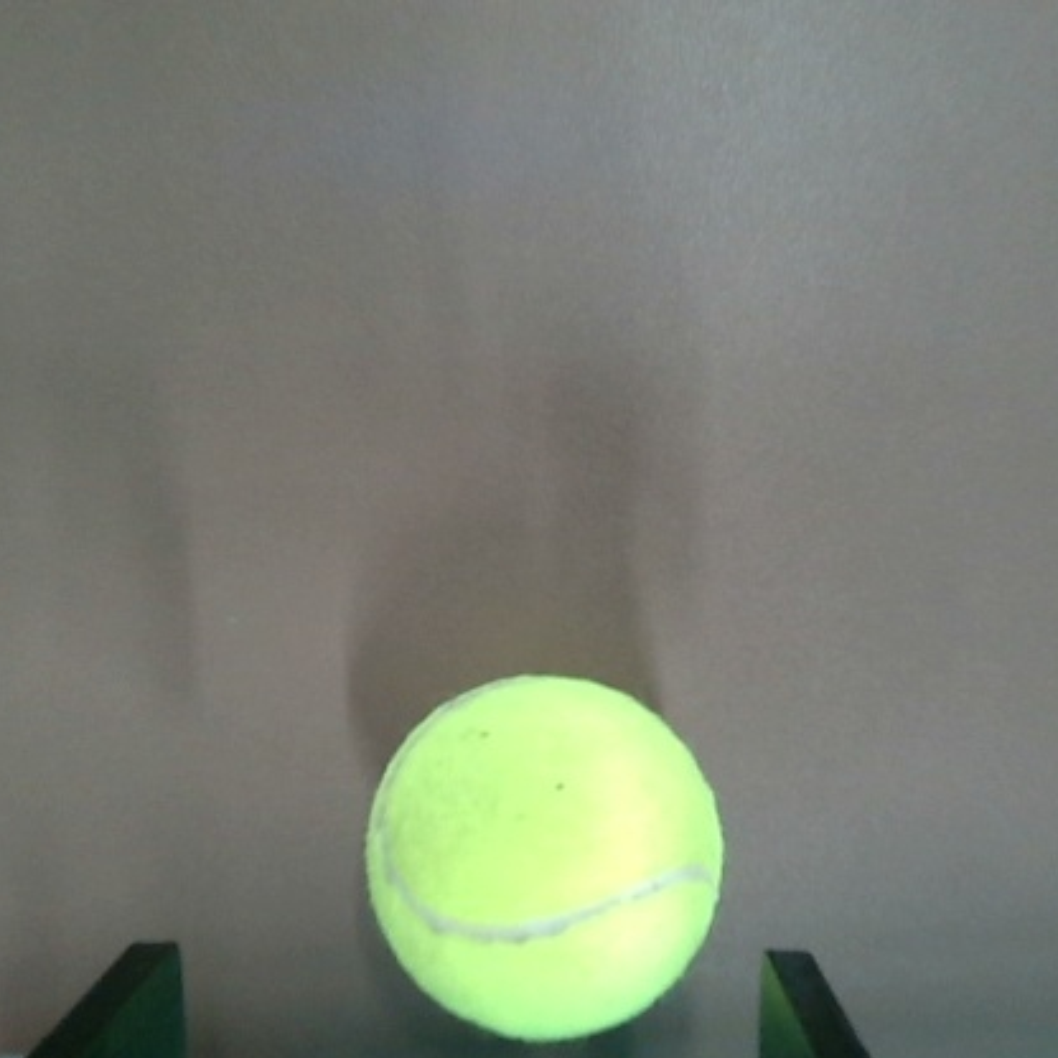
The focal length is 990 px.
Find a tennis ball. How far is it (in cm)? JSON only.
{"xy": [542, 850], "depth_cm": 15.1}
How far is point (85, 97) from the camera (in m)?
0.195
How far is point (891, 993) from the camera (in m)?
0.226
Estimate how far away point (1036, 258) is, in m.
0.202
